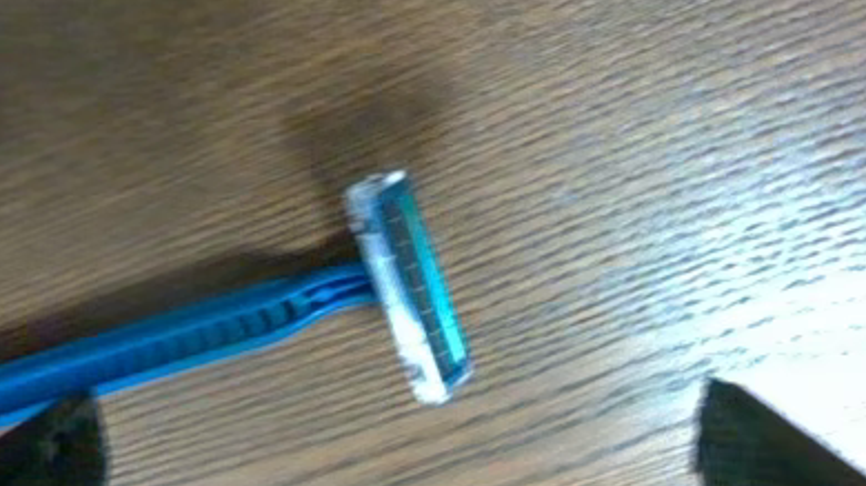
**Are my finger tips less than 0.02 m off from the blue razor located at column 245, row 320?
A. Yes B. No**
B

